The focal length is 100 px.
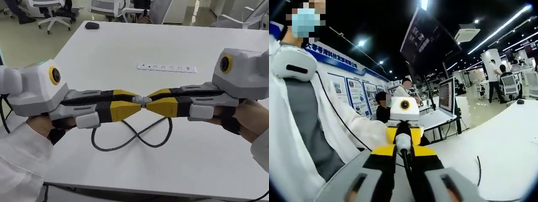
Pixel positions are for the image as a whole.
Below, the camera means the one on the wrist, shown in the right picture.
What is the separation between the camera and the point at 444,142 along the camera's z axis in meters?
0.560

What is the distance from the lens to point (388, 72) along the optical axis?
16.246ft

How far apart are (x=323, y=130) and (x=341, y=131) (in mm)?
76

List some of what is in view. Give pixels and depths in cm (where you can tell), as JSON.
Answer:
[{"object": "gland", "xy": [403, 141], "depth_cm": 12.1}, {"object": "black cable", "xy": [406, 163]}]

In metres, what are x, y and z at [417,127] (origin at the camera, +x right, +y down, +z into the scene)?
(0.026, 0.049, 0.174)

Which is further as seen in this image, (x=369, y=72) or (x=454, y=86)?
(x=369, y=72)

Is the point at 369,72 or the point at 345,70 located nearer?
the point at 345,70

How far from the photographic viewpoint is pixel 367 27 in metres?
1.920

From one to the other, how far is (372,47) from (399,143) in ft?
11.459

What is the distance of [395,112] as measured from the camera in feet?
0.833

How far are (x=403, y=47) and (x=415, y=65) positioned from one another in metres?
0.211

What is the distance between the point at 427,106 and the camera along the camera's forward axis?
1.486 m

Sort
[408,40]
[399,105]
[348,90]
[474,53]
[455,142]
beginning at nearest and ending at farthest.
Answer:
1. [399,105]
2. [455,142]
3. [408,40]
4. [348,90]
5. [474,53]

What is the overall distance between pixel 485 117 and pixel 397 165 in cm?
265.5

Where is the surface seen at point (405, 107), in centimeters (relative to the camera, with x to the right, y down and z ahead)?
(0.6, 1.6, 25.4)

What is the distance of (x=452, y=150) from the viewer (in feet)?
1.466

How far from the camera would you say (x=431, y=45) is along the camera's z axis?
1.756 feet

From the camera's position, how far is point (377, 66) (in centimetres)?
408.3
